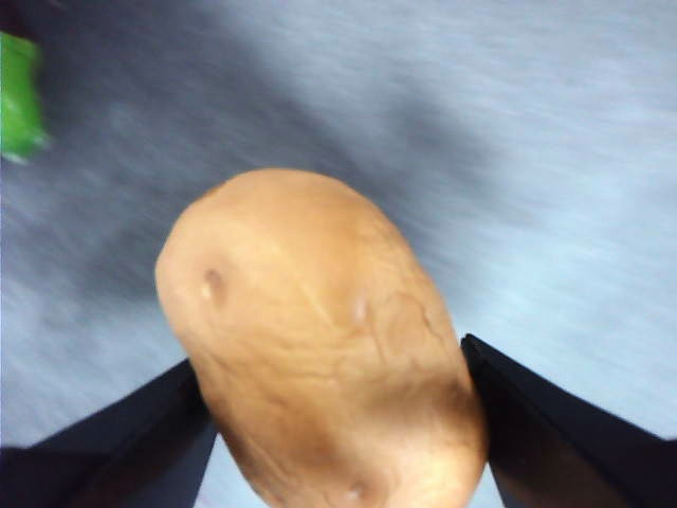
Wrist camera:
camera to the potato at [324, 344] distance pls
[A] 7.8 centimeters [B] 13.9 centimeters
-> A
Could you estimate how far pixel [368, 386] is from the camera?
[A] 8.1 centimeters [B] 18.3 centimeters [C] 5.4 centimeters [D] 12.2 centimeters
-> A
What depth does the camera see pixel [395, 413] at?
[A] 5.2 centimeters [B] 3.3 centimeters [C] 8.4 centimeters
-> C
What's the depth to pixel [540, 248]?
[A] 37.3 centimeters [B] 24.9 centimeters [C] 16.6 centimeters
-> C
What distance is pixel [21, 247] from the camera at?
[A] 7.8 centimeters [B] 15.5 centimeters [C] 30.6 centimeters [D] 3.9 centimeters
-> B
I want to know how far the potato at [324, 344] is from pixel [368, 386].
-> 1.1 centimeters.
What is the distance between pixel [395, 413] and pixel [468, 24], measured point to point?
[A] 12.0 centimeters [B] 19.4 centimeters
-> A
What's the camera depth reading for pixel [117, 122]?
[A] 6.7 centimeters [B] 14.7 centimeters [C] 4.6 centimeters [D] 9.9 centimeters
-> B
